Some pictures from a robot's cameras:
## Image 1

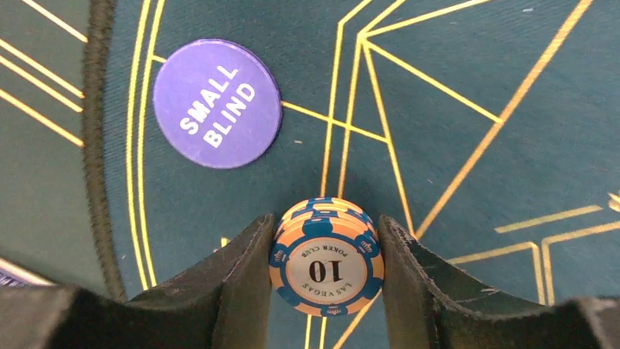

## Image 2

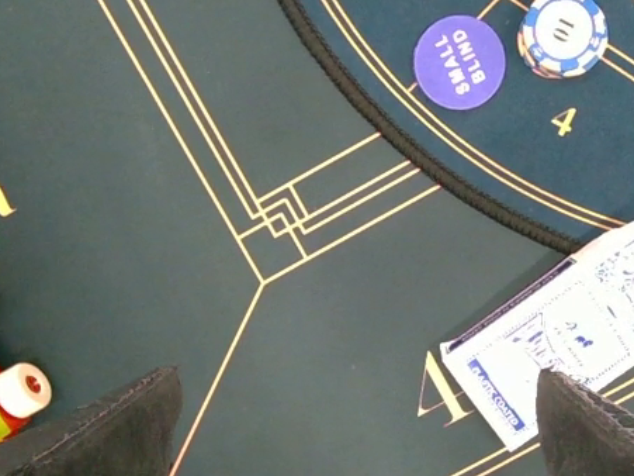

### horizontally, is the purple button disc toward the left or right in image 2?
right

